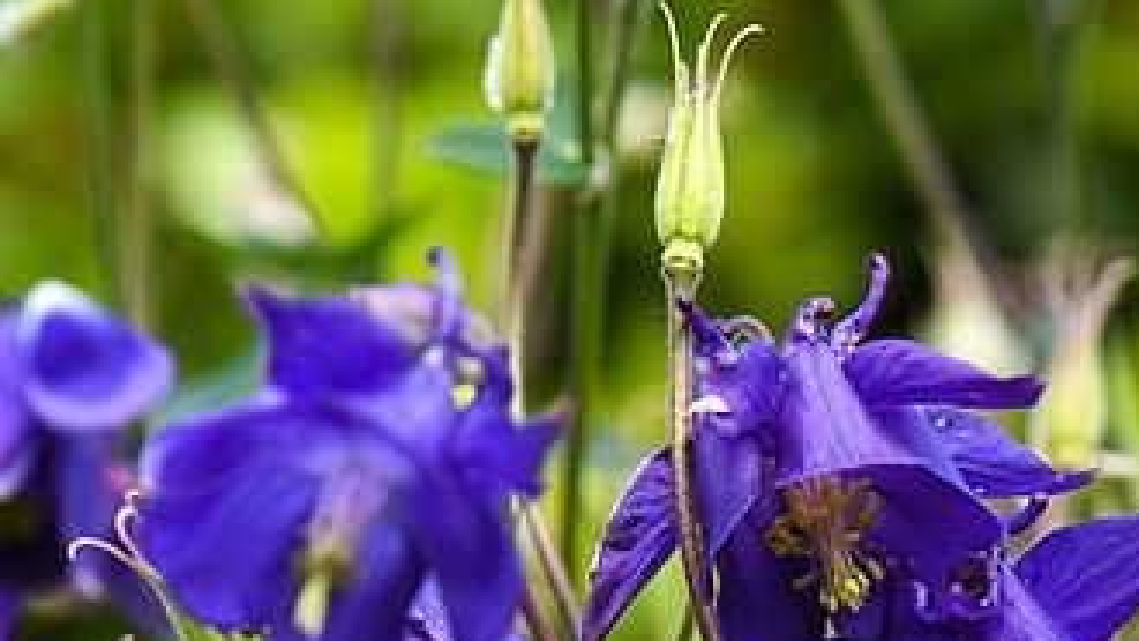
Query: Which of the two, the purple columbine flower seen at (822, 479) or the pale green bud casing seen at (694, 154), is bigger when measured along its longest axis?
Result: The purple columbine flower is the larger one.
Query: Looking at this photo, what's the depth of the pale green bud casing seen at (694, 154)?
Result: Somewhere near 41.4 cm.
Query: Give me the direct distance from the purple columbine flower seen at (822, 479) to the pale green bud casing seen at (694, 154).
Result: Best guess: 3.1 cm.
